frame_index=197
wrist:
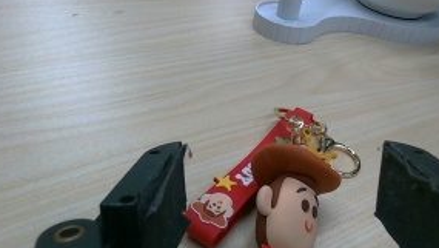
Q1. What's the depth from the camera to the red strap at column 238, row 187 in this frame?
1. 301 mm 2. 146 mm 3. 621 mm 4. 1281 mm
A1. 2

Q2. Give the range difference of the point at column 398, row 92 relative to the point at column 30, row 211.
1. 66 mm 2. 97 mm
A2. 2

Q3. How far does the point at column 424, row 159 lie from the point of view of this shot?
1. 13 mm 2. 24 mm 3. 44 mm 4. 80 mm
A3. 4

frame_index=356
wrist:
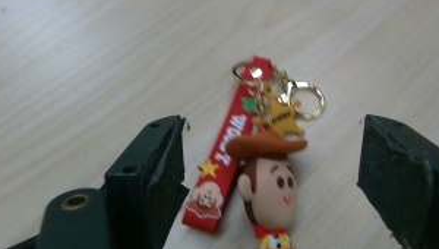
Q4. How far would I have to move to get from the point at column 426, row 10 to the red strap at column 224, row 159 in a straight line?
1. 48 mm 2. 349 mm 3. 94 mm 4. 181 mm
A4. 4

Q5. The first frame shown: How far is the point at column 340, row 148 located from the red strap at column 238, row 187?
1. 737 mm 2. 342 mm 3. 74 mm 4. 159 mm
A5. 3

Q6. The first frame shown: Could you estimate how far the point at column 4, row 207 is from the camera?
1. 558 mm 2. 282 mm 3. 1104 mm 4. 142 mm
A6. 4

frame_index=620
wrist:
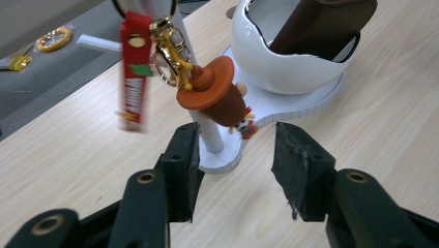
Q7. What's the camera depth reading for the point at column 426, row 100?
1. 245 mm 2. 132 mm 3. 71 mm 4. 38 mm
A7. 1

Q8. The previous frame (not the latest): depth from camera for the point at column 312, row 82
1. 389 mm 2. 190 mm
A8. 2

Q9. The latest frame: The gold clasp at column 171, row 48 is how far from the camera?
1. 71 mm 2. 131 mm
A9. 2

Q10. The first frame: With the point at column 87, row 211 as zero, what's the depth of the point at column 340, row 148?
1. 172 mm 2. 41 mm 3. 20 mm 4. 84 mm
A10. 2

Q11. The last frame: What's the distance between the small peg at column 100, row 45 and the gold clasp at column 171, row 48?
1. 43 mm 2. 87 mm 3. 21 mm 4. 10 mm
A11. 1

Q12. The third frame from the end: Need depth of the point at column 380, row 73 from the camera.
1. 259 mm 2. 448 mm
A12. 1

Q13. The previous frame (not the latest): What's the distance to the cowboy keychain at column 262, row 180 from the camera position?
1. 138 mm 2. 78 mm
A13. 1

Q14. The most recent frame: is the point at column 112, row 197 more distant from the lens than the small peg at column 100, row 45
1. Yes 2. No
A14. 1

